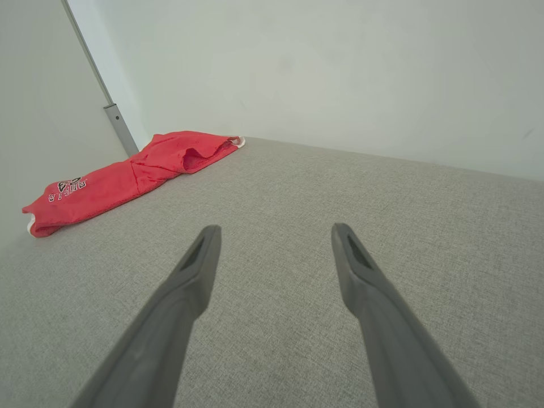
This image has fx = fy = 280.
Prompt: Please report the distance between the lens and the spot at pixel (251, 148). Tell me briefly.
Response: Somewhere near 49.5 cm.

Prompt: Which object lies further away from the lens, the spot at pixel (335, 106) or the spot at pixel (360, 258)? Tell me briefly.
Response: The spot at pixel (335, 106), I'd say.

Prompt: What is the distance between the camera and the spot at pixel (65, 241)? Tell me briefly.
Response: 35.8 cm.

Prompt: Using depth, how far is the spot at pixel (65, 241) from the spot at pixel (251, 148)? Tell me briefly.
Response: Approximately 30.4 cm.

